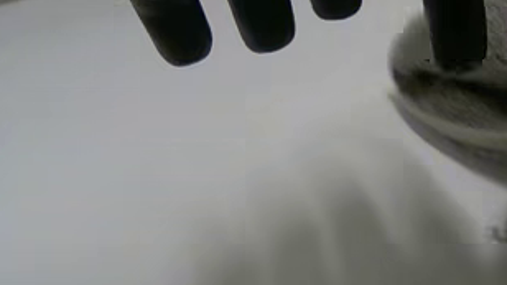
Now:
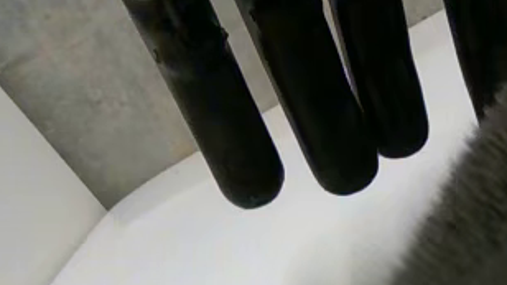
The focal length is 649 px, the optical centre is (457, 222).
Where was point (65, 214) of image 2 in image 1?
out of view
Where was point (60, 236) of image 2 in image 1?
out of view
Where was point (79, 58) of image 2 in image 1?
out of view
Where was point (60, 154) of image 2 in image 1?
out of view
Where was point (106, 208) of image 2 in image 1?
out of view
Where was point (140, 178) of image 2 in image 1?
out of view
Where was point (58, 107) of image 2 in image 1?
out of view
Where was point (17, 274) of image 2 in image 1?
out of view
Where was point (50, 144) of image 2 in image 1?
out of view
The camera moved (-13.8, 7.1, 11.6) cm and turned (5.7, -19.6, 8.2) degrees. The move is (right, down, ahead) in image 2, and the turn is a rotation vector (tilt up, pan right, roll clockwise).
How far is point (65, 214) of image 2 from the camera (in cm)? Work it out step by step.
Same point in image 1: out of view, so can't triangulate
Depth ≈ 50.9 cm
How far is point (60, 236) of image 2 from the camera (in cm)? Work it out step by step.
Same point in image 1: out of view, so can't triangulate
Depth ≈ 48.5 cm
